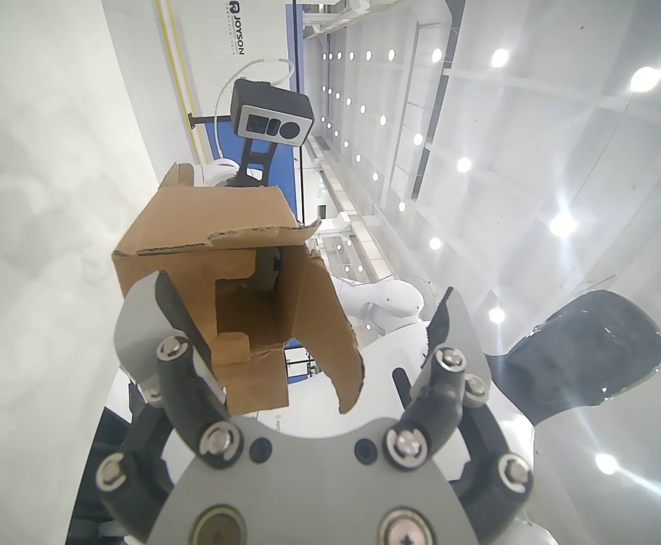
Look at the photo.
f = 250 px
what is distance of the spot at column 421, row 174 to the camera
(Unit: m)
approx. 5.11 meters
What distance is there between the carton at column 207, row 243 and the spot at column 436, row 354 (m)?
approx. 0.10 meters
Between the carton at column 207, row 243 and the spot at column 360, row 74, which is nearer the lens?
the carton at column 207, row 243
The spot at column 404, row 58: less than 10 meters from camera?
yep
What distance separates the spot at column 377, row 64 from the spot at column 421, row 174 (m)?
approx. 2.76 meters
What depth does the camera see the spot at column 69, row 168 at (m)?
approx. 0.30 meters
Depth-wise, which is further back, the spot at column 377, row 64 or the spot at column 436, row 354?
the spot at column 377, row 64
